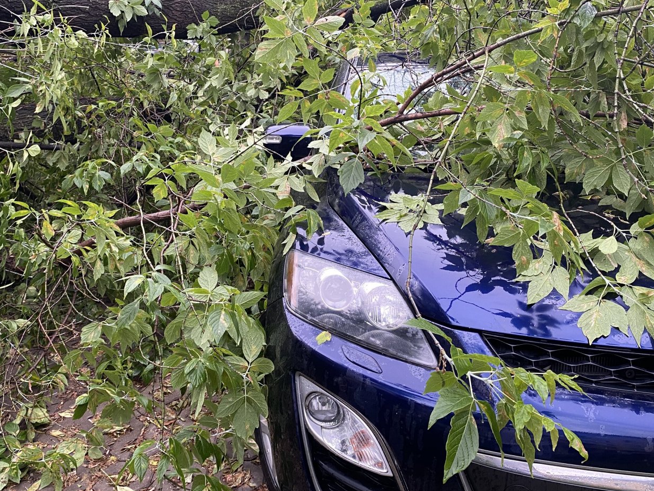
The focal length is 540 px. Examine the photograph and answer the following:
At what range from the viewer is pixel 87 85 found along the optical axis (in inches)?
122

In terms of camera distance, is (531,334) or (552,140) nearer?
(531,334)

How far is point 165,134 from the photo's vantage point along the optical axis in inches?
101

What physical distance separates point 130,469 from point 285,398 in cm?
60

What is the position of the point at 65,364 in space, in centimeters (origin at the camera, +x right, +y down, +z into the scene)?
(-85, 39, 183)

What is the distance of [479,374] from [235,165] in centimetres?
85

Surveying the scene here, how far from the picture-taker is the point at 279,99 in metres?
3.36

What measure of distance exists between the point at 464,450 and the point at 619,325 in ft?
1.30

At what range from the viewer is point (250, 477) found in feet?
6.94

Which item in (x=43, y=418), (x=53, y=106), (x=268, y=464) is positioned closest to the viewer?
(x=268, y=464)

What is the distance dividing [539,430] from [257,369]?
67cm

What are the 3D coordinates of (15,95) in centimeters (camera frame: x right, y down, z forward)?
(-136, -66, 241)

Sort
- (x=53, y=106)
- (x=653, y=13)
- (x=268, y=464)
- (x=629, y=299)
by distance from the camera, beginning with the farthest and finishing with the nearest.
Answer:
(x=53, y=106) → (x=268, y=464) → (x=653, y=13) → (x=629, y=299)

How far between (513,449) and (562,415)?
0.13 m

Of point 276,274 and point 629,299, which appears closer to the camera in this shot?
point 629,299

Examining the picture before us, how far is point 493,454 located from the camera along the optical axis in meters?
1.18

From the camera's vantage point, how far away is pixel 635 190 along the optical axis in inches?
56.5

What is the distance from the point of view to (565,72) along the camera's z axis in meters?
1.53

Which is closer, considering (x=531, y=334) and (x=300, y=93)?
(x=531, y=334)

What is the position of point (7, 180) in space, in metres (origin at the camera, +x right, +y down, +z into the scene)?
(-1.33, -0.27, 2.30)

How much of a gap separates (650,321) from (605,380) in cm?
23

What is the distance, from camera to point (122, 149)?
2885mm

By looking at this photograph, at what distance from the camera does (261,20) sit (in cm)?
370
